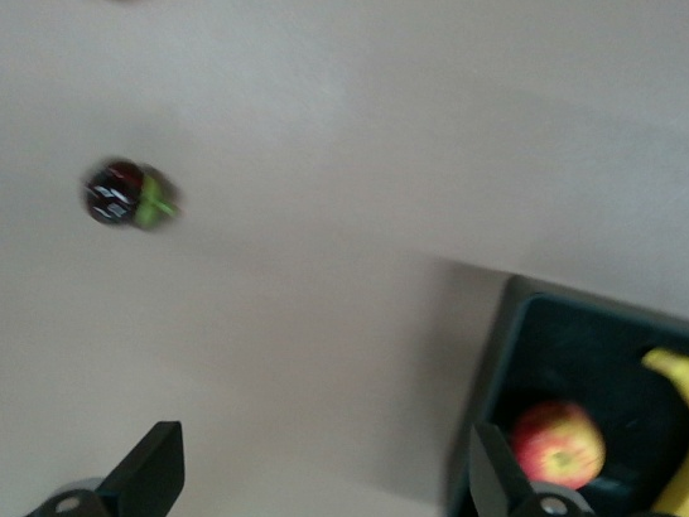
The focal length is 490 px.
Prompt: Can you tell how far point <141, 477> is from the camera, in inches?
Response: about 4.8 in

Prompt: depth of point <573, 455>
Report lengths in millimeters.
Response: about 390 mm

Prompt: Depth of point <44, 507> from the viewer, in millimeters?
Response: about 106 mm

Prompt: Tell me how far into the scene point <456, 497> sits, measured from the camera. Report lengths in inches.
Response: about 14.8 in

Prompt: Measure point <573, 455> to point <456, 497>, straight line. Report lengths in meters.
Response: about 0.104 m

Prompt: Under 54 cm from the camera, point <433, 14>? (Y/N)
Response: Y

